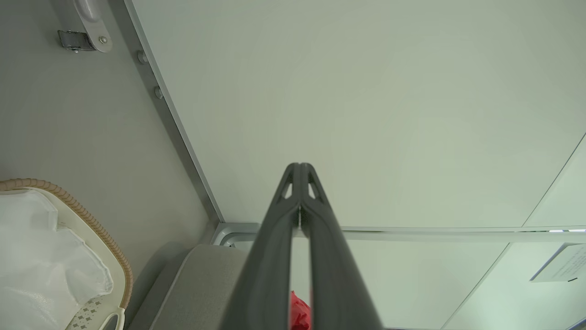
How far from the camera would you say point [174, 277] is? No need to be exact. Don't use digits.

sixty-two centimetres

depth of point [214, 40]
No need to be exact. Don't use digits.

fifty-two centimetres

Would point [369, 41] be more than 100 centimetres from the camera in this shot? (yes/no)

no

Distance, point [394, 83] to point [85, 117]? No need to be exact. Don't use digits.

seventy centimetres

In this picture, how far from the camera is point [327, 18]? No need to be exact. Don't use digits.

forty-seven centimetres

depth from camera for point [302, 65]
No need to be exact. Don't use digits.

fifty-three centimetres

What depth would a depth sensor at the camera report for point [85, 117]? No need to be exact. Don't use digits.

forty-six centimetres

